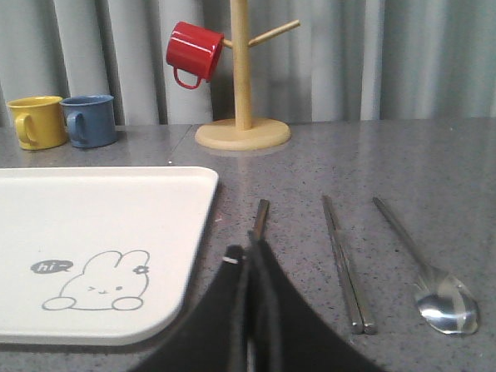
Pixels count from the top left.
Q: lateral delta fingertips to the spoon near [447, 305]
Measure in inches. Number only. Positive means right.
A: 4.9
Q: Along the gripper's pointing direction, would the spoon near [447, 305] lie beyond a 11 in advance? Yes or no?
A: no
